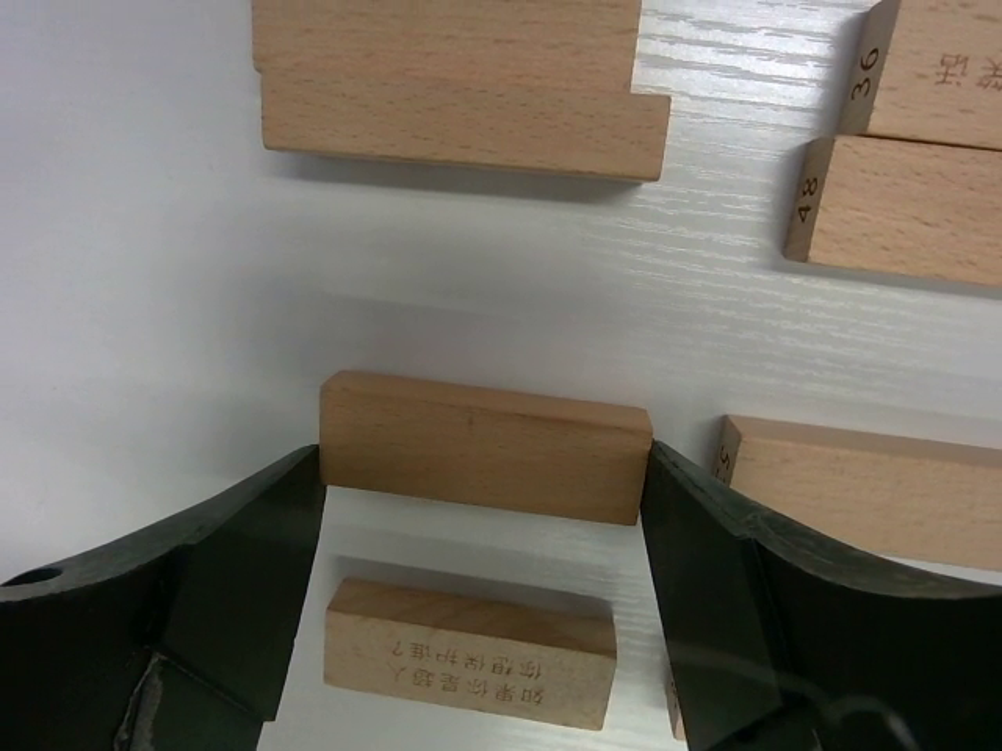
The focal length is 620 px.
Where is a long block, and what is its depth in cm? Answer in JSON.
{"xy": [927, 63], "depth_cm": 11.1}
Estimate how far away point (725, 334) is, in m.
0.142
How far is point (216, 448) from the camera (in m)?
0.162
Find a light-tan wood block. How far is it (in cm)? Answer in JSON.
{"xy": [498, 657], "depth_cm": 15.7}
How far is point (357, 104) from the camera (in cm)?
11.4
